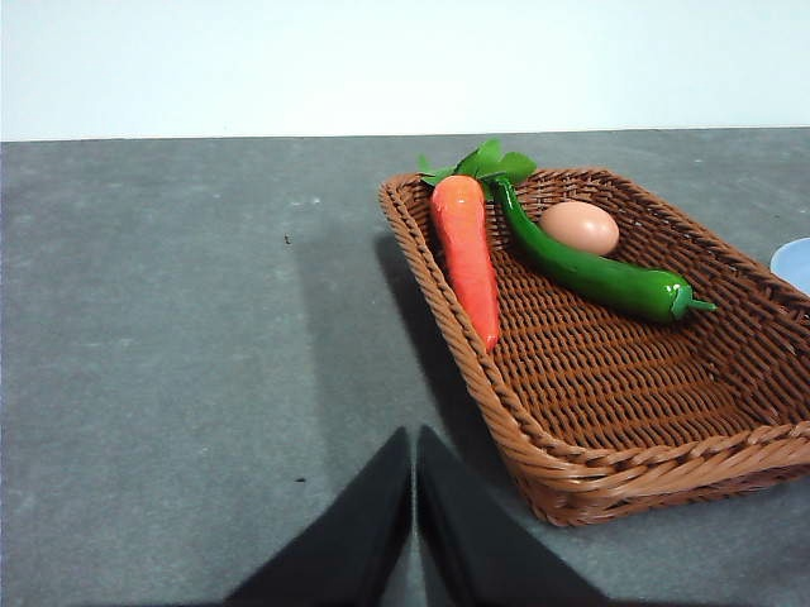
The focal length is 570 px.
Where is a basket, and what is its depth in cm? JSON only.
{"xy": [658, 457], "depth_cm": 20.2}
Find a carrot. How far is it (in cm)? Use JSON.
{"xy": [465, 253], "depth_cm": 36.5}
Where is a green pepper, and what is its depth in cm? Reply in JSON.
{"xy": [589, 271], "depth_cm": 37.9}
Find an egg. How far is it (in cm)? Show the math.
Location: (579, 226)
Endpoints: (544, 212), (618, 239)
Span in pixels = sqrt((618 - 544)**2 + (239 - 212)**2) = 79 px
Physical span ~ 5.7 cm
Distance = focal length * physical span / span in pixels = 570 * 5.7 / 79 = 41.1 cm
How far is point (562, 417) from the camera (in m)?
0.295
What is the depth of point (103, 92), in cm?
64.7
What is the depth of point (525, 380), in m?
0.320
